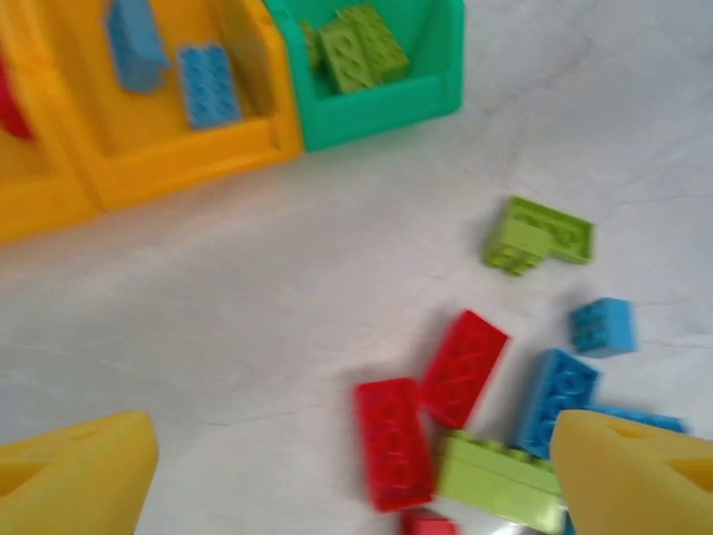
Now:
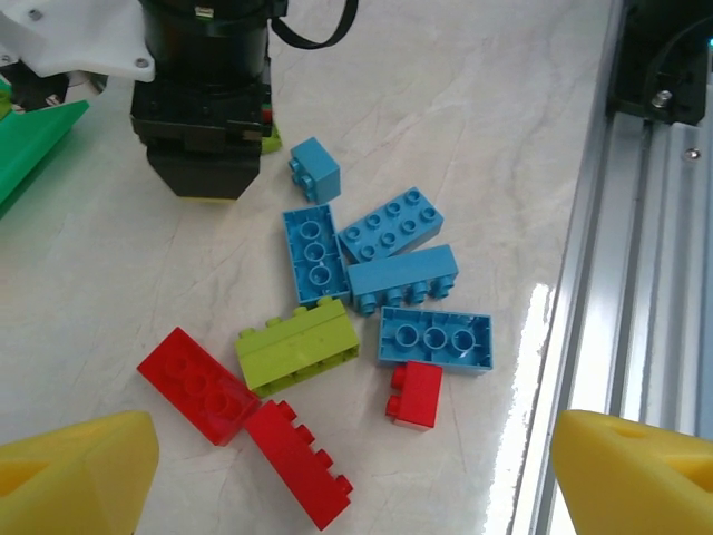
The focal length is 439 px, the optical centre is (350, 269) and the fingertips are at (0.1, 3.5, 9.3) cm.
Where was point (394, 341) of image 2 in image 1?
out of view
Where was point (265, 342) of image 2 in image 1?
[476, 461]
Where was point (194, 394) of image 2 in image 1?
[384, 446]
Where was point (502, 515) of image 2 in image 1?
out of view
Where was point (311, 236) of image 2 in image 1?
[563, 389]
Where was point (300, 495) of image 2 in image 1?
out of view
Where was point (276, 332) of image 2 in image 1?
[489, 460]
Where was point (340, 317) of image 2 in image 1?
[548, 494]
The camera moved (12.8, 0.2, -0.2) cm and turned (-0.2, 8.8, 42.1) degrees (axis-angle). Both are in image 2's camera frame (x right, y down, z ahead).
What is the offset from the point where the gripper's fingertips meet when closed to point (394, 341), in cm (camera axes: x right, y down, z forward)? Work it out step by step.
In image 1: out of view, so can't triangulate
Estimated depth ≈ 25.3 cm
Right of the camera = (x - centre x) × depth / focal length = (394 - 350) × 25.3 / 439 = 2.5 cm
Down from the camera = (y - centre y) × depth / focal length = (341 - 269) × 25.3 / 439 = 4.1 cm
From the fingertips = (right, down, depth) - fingertips = (2.5, 4.1, 25.3) - (0.1, 3.5, 9.3) = (2.4, 0.6, 16.0) cm
Between the fingers? no
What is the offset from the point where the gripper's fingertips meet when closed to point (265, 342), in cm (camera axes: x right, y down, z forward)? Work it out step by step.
In image 1: (476, 461)
Lens distortion: small
Without the rotation = (476, 461) rotated by (0.2, -8.8, -42.1) degrees = (500, 346)
Disparity in x = 500 - 265 = 235 px
Pixels from centre = 500 - 350 = 150 px
Depth = (focal length × move right - pixels from centre × move ahead) / disparity = (439 × 12.8 - 150 × (-0.2)) / 235 = (5619.2 - (-30)) / 235 = 5649.2 / 235 = 24.0 cm
Right of the camera = (x - centre x) × depth / focal length = (265 - 350) × 24.0 / 439 = -4.6 cm
Down from the camera = (y - centre y) × depth / focal length = (342 - 269) × 24.0 / 439 = 4.0 cm
From the fingertips = (right, down, depth) - fingertips = (-4.6, 4.0, 24.0) - (0.1, 3.5, 9.3) = (-4.7, 0.5, 14.7) cm
Between the fingers? no
